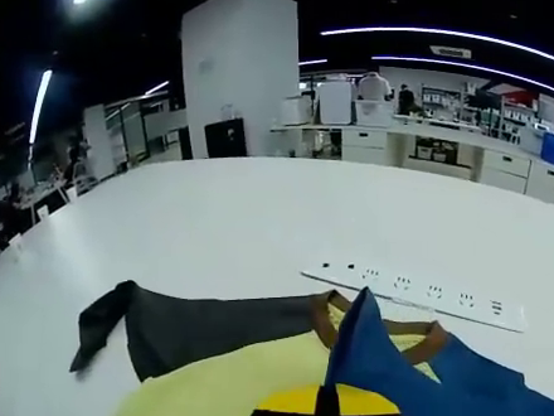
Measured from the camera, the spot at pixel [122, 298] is 11.8in away.
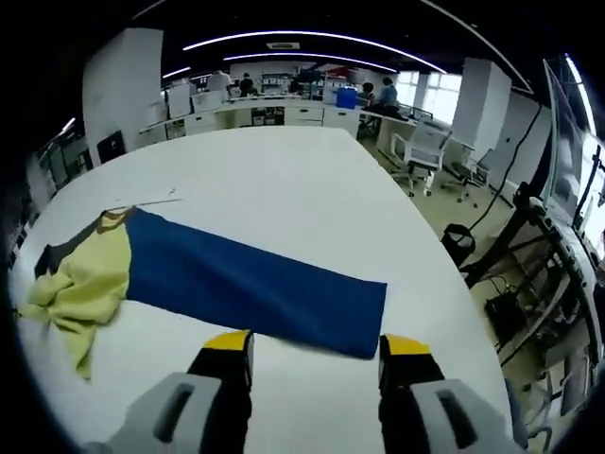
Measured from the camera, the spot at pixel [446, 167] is 118.9in away.
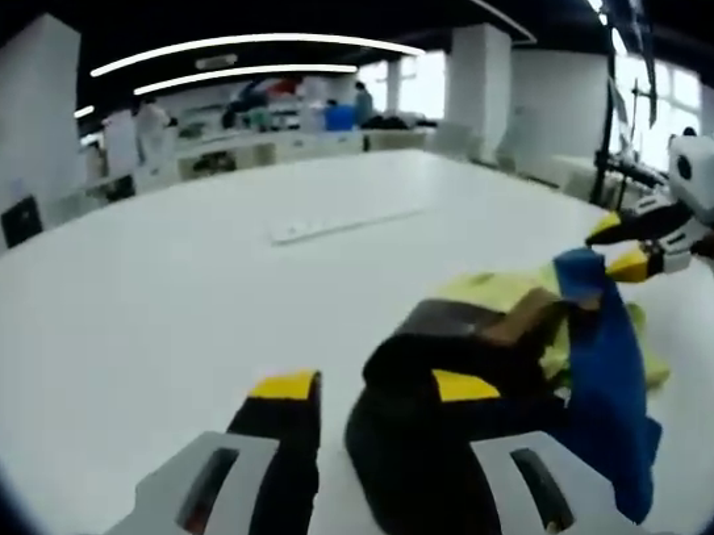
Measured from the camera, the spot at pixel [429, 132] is 97.6in away.
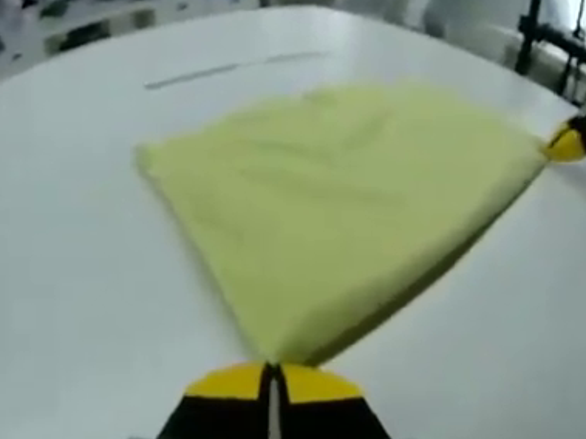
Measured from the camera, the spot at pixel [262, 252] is 6.8in away.
